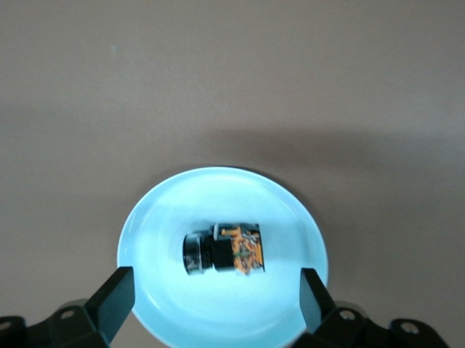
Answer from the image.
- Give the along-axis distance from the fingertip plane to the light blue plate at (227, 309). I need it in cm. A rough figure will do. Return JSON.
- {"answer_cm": 10}
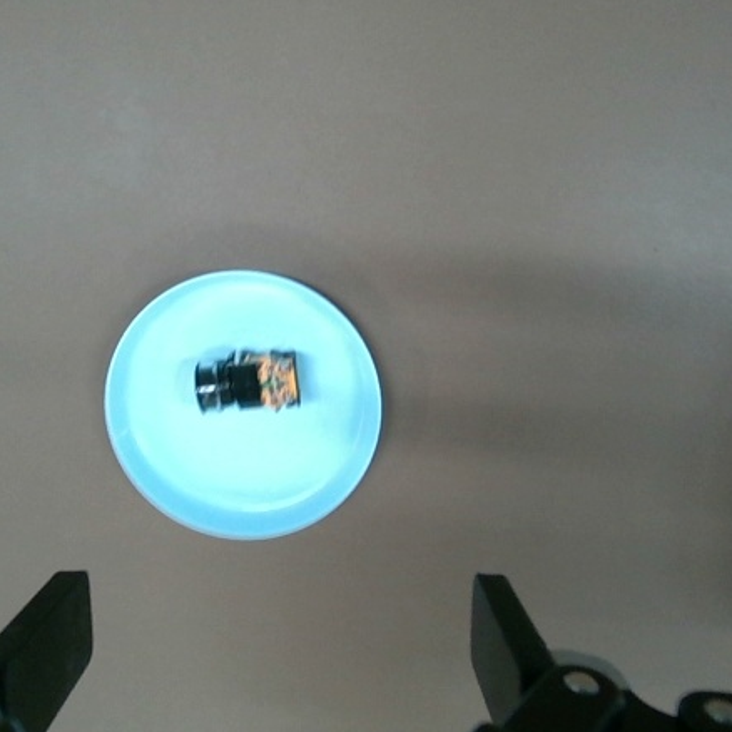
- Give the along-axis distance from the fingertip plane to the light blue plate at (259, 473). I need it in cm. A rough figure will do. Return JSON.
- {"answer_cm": 29}
